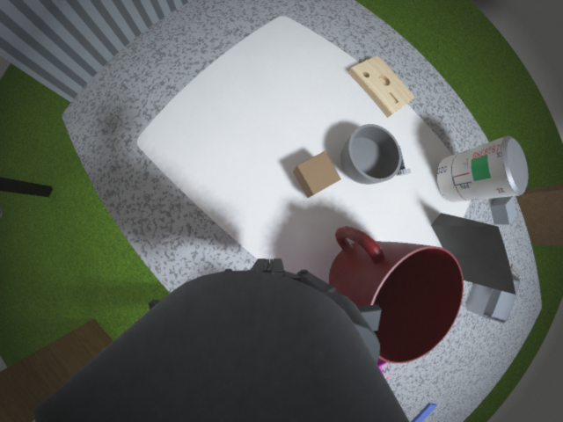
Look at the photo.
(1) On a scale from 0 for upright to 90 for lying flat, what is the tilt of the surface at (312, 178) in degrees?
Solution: approx. 90 degrees
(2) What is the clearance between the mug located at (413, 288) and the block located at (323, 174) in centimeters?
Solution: approx. 4.0cm
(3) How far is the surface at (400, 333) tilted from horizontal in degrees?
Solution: approx. 88 degrees
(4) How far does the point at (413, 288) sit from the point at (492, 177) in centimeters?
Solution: approx. 15.0cm
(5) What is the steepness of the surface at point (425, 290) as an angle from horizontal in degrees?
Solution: approx. 88 degrees
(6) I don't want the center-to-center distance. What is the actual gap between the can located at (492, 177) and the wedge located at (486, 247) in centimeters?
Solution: approx. 2.1cm
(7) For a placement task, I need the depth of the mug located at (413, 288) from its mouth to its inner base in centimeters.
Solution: approx. 11.4cm
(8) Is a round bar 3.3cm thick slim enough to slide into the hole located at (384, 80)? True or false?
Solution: false
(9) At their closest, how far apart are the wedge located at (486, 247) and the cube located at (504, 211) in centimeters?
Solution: approx. 10.6cm
